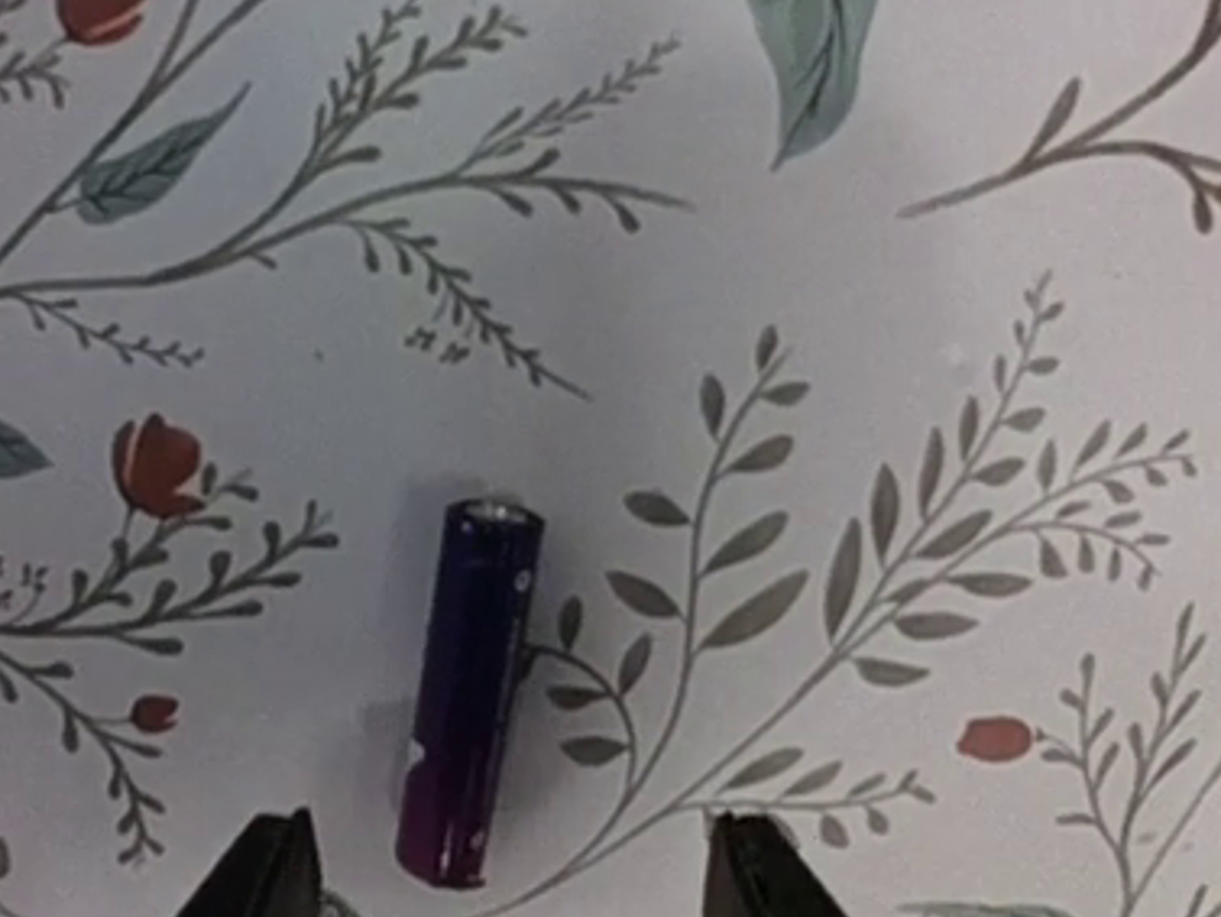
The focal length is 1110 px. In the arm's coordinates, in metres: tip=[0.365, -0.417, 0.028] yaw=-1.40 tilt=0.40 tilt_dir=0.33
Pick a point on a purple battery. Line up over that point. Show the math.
Purple battery: pixel (471, 688)
Going straight down, the gripper lands at: (528, 757)
Gap right in the image: about -0.006 m
Gap up in the image: about 0.012 m
Image right, in the arm's axes = (cos(yaw), sin(yaw)) = (cos(-1.40), sin(-1.40)) = (0.170, -0.985)
Image up, in the arm's axes = (-sin(yaw), cos(yaw)) = (0.985, 0.170)
Move = gap right * image right + gap up * image up = -0.006 * (0.170, -0.985) + 0.012 * (0.985, 0.170) = (0.011, 0.008) m
New position = tip + move = (0.365, -0.417) + (0.011, 0.008) = (0.376, -0.409) m
Length of the move = sqrt(0.011^2 + 0.008^2) = 0.014 m
Already lined up (within 0.02 m)? 0.014 < 0.02, so yes
